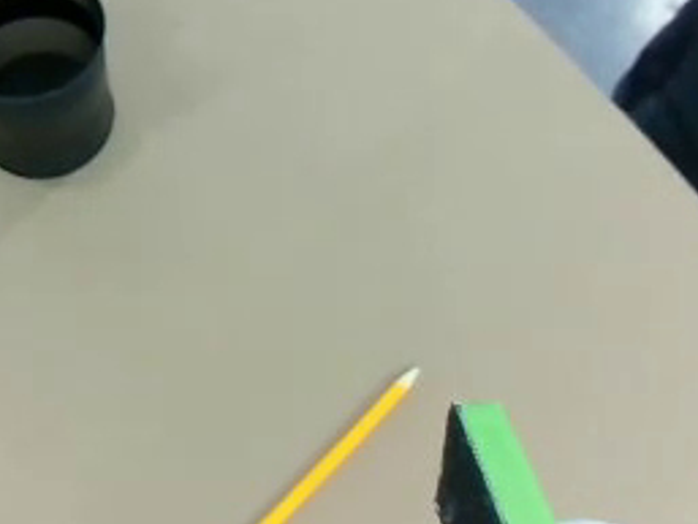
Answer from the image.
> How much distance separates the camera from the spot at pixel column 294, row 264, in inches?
21.3 in
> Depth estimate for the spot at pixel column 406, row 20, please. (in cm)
60.1 cm
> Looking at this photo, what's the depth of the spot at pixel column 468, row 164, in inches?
22.7 in
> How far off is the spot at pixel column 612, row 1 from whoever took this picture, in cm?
183.7 cm
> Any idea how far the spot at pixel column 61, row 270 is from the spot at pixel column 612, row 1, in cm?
156.7 cm
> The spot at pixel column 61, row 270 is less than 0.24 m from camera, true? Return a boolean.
false
